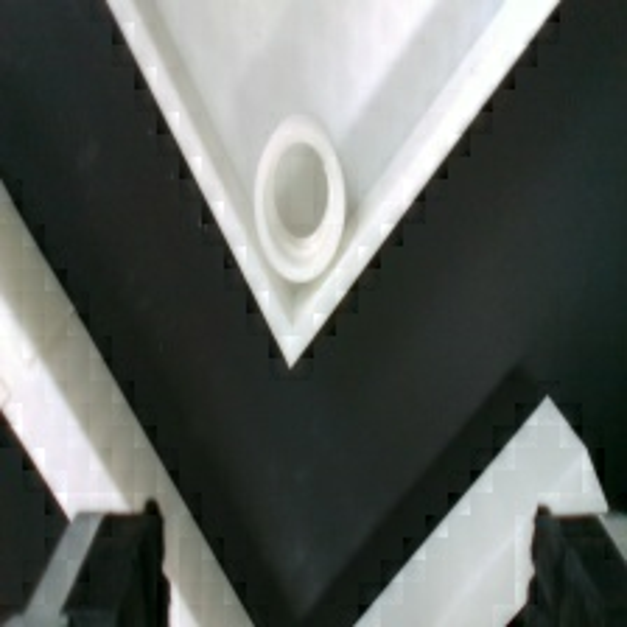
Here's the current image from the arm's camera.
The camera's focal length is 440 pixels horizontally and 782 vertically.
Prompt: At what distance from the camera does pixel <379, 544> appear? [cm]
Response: 21.6

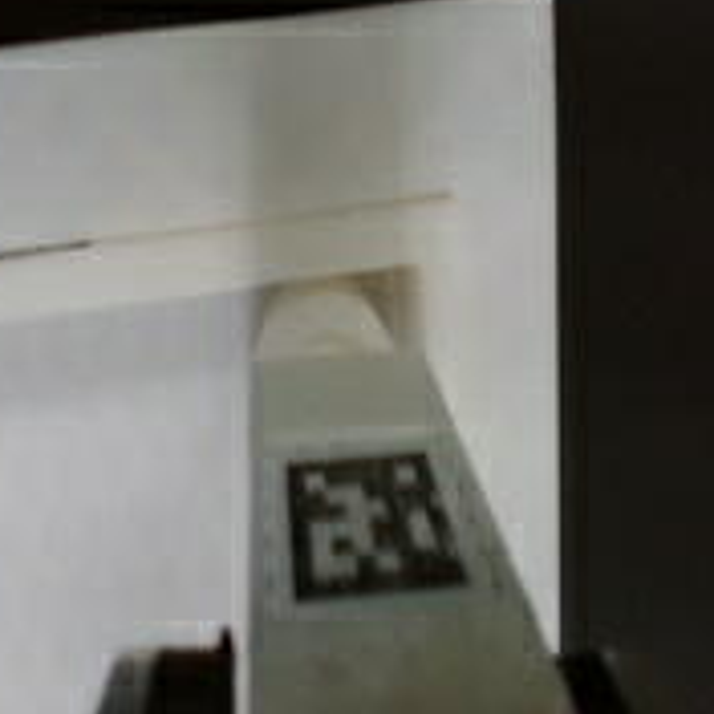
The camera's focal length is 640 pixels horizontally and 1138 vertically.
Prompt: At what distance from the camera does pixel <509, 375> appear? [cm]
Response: 13.4

